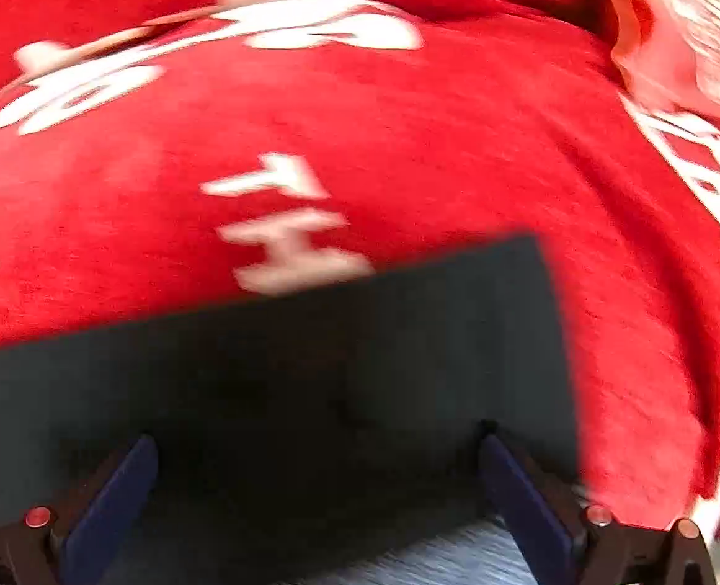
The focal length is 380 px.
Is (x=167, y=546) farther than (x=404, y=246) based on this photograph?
No

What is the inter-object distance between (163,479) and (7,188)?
22.3 centimetres

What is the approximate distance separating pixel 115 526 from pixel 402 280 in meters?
0.109

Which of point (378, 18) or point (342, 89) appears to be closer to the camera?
point (342, 89)

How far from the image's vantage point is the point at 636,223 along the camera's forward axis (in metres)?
0.201

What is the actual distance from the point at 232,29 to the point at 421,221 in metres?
0.255

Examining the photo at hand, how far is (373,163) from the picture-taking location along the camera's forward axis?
0.173m

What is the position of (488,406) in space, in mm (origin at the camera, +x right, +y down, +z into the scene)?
(41, 35, 112)

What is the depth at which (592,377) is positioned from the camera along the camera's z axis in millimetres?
144

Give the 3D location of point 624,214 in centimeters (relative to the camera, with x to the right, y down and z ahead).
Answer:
(17.7, -5.5, 20.5)

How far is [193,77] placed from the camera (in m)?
0.212

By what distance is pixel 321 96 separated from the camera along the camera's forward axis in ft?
0.648

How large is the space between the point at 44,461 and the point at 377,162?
187 millimetres

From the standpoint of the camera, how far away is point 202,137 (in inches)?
6.92

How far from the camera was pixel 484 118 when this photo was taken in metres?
0.207

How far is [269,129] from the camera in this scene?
0.590 feet

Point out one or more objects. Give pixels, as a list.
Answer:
- pants [265, 368]

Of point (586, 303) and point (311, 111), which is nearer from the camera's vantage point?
point (586, 303)
